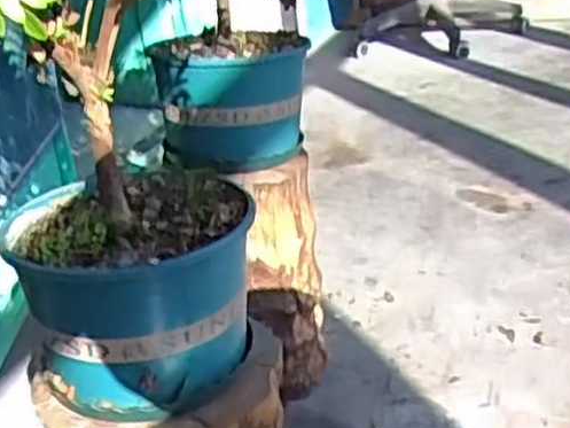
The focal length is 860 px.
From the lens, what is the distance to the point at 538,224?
5.203ft

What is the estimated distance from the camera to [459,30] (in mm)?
2806

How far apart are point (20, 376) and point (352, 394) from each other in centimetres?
50.0

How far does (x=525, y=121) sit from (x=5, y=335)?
52.39 inches

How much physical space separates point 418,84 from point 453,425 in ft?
4.703

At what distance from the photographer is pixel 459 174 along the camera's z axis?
181.0 cm

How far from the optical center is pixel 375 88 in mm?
2478

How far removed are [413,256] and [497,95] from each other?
934 mm

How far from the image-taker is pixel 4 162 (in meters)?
1.302

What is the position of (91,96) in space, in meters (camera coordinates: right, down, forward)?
(-0.148, -0.089, 0.650)

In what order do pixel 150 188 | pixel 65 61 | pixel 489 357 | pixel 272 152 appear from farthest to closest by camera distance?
pixel 489 357 → pixel 272 152 → pixel 150 188 → pixel 65 61

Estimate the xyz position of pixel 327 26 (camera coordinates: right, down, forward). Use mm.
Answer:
(139, -618, 2863)

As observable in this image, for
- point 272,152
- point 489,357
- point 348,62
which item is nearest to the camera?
point 272,152

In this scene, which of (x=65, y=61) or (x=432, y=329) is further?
(x=432, y=329)

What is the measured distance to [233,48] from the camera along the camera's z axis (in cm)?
109.2

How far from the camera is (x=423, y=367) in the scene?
47.89 inches

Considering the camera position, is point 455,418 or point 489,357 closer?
point 455,418

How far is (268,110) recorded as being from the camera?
1041mm

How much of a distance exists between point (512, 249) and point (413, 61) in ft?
3.923

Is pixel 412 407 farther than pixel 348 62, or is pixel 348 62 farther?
pixel 348 62

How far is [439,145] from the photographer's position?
197.1 centimetres

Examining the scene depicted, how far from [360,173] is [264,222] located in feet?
2.800

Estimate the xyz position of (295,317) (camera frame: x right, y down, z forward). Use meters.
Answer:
(0.013, 0.135, 1.120)
